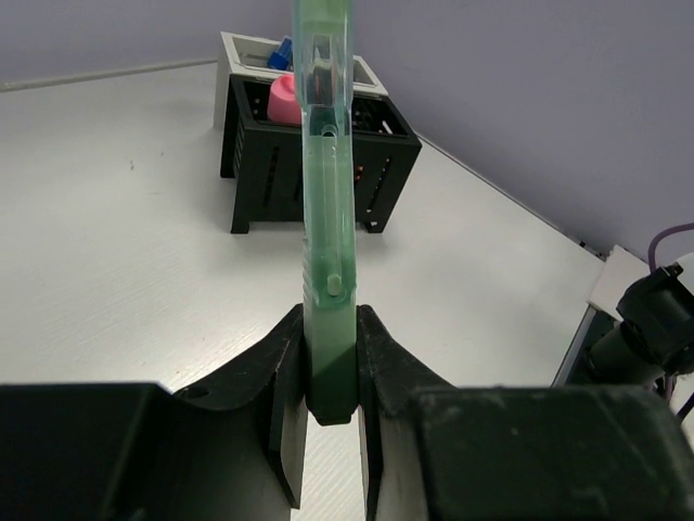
Which is at a greater distance from the camera, the surface at x=288, y=178 or the surface at x=470, y=37? The surface at x=470, y=37
Please estimate how far the surface at x=470, y=37 lies from the surface at x=493, y=436. Roughly 79.0 centimetres
I want to know how far the surface at x=94, y=37 is from the camera. Roughly 59.4 centimetres
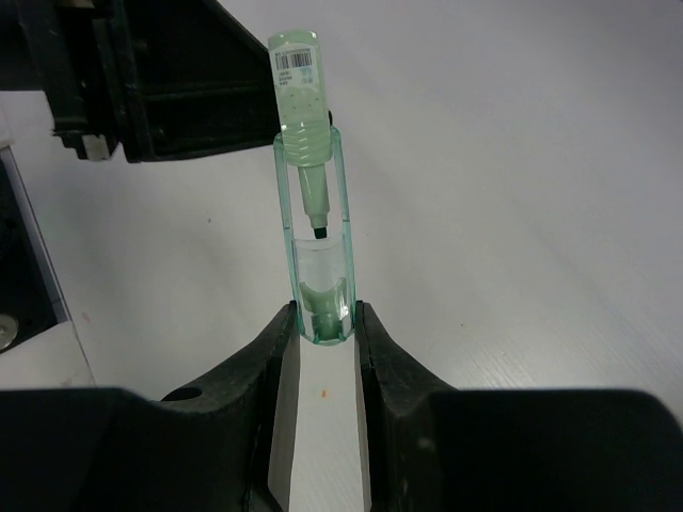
Which is at a greater distance from the camera, the surface at x=193, y=124 or the surface at x=129, y=254? The surface at x=129, y=254
Please estimate how far the surface at x=663, y=52 lies from the surface at x=217, y=226. Roughly 48.5 centimetres
I want to know how far the surface at x=658, y=194 is from the camera. Roughly 36.6 centimetres
